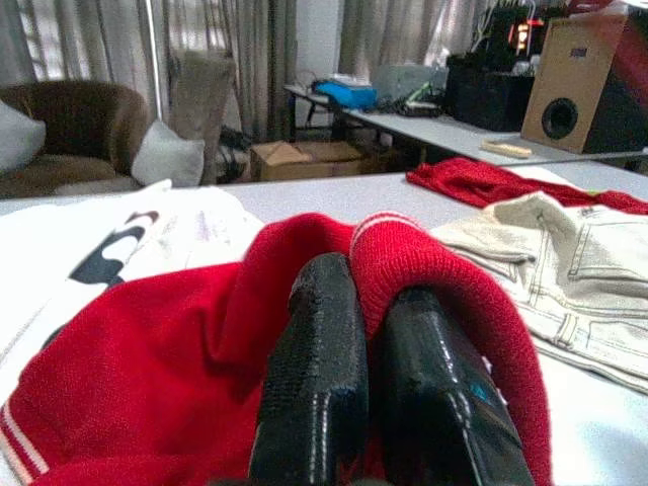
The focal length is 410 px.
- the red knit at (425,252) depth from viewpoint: 7 cm.
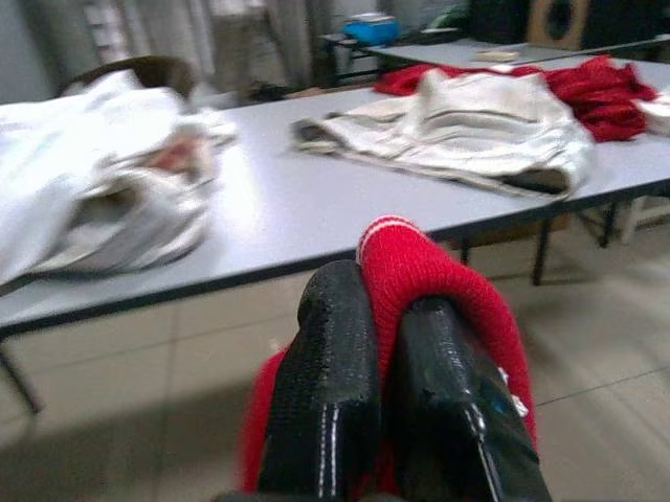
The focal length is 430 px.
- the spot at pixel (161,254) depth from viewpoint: 36 cm.
